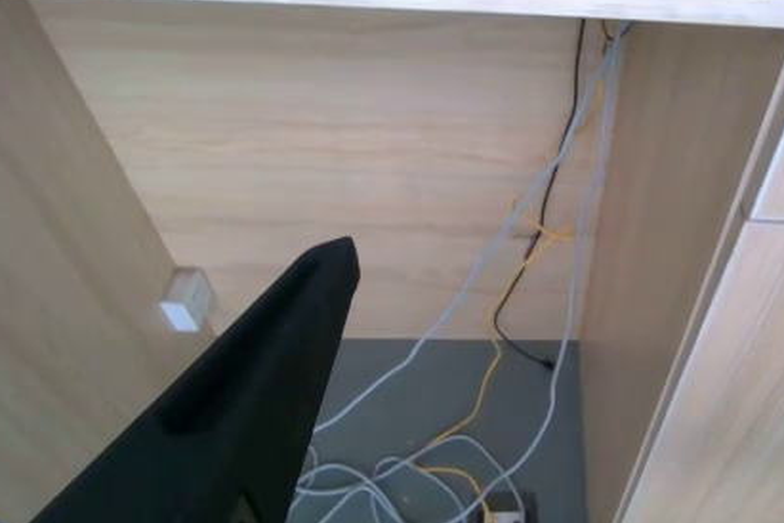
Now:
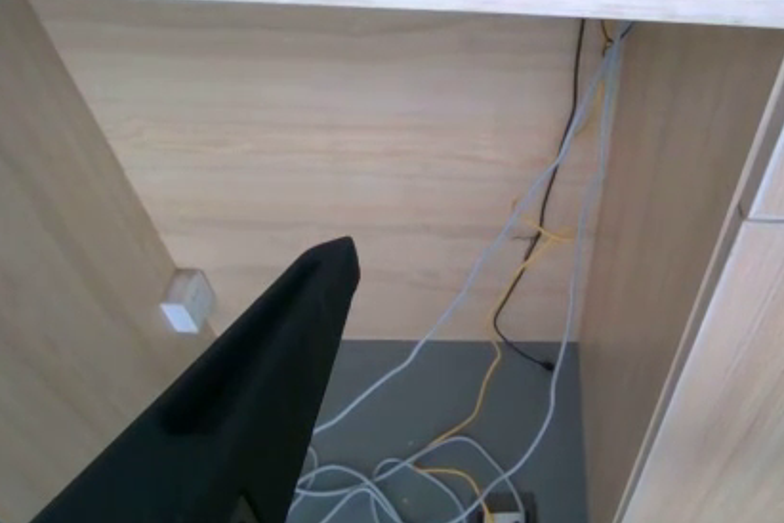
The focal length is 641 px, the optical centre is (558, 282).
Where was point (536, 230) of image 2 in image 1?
[537, 228]
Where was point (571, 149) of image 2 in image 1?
[571, 148]
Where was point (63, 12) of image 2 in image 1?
[61, 11]
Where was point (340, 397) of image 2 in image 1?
[340, 396]
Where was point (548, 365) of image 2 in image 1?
[548, 364]
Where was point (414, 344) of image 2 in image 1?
[415, 343]
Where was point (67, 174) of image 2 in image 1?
[66, 173]
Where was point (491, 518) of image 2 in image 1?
[491, 517]
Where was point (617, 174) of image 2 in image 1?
[617, 173]
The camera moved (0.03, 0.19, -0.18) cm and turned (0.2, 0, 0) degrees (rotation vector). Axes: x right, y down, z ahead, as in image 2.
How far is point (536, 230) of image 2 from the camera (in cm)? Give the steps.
Same point in image 1: (537, 228)
Lens distortion: small
With the camera's turn undone = (537, 228) rotated by (-0.2, 0, 0) degrees = (537, 230)
Shift in x = 537 - 536 = 1 px, too small to triangulate
Depth by eye ≈ 109.7 cm
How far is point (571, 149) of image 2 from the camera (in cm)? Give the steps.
Same point in image 1: (571, 148)
Lens distortion: small
With the camera's turn undone = (571, 148) rotated by (-0.2, 0, 0) degrees = (571, 150)
Shift in y = 150 - 149 = 1 px, too small to triangulate
Depth by eye ≈ 96.7 cm
